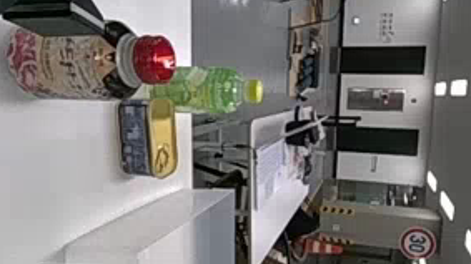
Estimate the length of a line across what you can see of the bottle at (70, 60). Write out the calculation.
Actual span ≈ 13.1 cm
Opposite edges: (9, 60), (175, 60)
Span in pixels = 175 - 9 = 166 px
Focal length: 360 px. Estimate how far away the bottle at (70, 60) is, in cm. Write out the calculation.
Depth = focal length × actual span / span in pixels = 360 × 13.1 / 166 = 28.4 cm
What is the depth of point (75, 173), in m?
0.37
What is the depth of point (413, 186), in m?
7.27
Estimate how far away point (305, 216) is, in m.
2.26
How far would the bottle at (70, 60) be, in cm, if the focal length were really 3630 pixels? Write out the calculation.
Depth = focal length × actual span / span in pixels = 3630 × 13.1 / 166 = 286.5 cm
